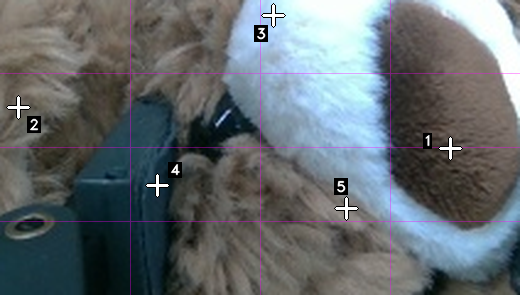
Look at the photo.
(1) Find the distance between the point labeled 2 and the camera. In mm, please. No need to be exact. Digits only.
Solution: 89
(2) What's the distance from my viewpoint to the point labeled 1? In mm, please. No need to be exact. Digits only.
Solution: 78
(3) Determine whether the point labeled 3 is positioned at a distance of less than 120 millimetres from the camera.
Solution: Yes.
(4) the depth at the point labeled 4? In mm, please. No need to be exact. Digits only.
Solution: 81
